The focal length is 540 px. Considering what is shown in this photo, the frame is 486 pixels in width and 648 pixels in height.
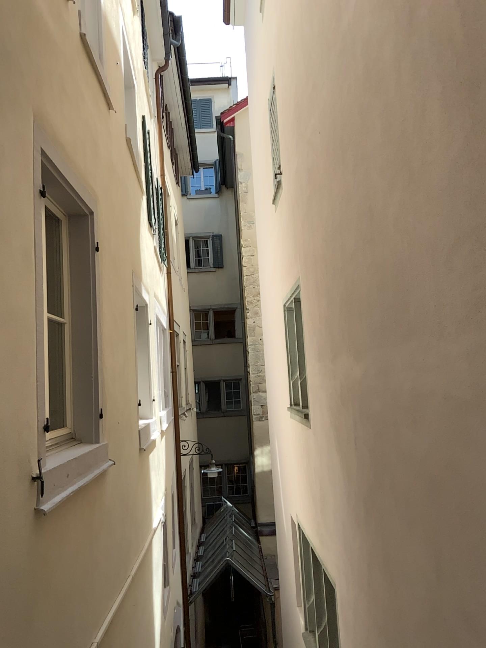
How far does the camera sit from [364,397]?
3.15 metres

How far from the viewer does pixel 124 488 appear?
409 cm

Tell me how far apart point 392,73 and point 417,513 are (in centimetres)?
189

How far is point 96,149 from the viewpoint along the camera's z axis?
3750 millimetres

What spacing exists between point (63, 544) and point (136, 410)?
2.33 m

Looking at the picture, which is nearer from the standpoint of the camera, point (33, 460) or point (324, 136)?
point (33, 460)

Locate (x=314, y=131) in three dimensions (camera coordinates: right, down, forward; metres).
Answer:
(0.54, -1.47, 4.17)

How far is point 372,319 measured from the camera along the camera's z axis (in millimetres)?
2896

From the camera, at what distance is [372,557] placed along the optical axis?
3.11m

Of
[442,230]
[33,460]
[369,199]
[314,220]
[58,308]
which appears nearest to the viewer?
[442,230]

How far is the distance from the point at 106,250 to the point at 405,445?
8.33 ft

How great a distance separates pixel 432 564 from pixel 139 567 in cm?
306

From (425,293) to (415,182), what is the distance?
44 cm

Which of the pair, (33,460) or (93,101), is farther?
(93,101)

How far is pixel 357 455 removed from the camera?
11.1ft

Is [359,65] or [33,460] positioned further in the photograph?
[359,65]

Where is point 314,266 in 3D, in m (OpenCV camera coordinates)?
(0.58, -0.47, 4.50)

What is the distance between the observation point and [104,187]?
3.90 metres

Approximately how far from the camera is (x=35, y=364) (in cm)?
234

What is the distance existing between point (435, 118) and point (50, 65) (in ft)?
6.42

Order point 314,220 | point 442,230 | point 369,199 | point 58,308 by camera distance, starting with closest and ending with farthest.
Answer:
point 442,230
point 369,199
point 58,308
point 314,220

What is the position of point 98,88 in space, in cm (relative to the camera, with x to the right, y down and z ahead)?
(-107, -171, 396)

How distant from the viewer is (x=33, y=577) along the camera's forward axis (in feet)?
7.17
